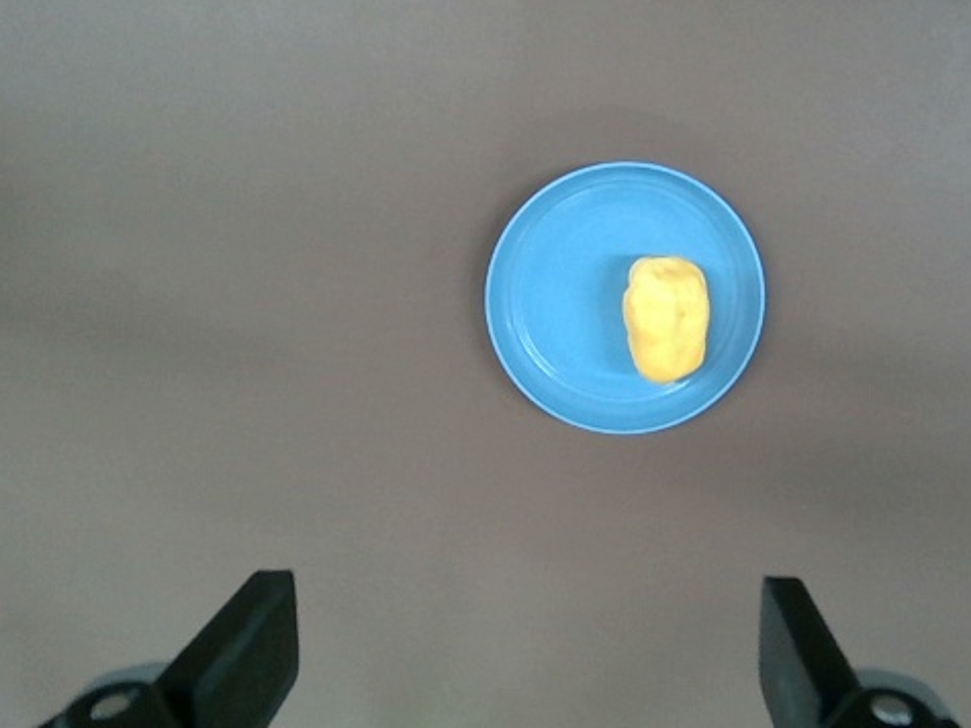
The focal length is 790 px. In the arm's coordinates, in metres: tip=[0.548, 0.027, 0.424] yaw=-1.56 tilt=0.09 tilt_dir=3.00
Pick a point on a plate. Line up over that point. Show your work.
Plate: at (555, 291)
Where the gripper would land: (574, 269)
Error right in the image ~ -0.015 m
Error up in the image ~ -0.016 m
Image right, in the arm's axes = (cos(yaw), sin(yaw)) = (cos(-1.56), sin(-1.56)) = (0.011, -1.000)
Image up, in the arm's axes = (-sin(yaw), cos(yaw)) = (1.000, 0.011)
Move = error right * image right + error up * image up = -0.015 * (0.011, -1.000) + (-0.016) * (1.000, 0.011) = (-0.016, 0.015) m
Target = tip + move = (0.548, 0.027) + (-0.016, 0.015) = (0.532, 0.042) m
Length of the move = sqrt((-0.016)**2 + 0.015**2) = 0.022 m
Lined up before moving (within 0.02 m)? 0.022 >= 0.02, so no
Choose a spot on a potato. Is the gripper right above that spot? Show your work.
Potato: at (667, 315)
Where the gripper would land: (574, 269)
Error right in the image ~ 0.062 m
Error up in the image ~ -0.024 m
Image right, in the arm's axes = (cos(yaw), sin(yaw)) = (cos(-1.56), sin(-1.56)) = (0.011, -1.000)
Image up, in the arm's axes = (-sin(yaw), cos(yaw)) = (1.000, 0.011)
Move = error right * image right + error up * image up = 0.062 * (0.011, -1.000) + (-0.024) * (1.000, 0.011) = (-0.023, -0.062) m
Target = tip + move = (0.548, 0.027) + (-0.023, -0.062) = (0.525, -0.035) m
Length of the move = sqrt((-0.023)**2 + (-0.062)**2) = 0.066 m
Lined up (within 0.02 m)? 0.066 >= 0.02, so no
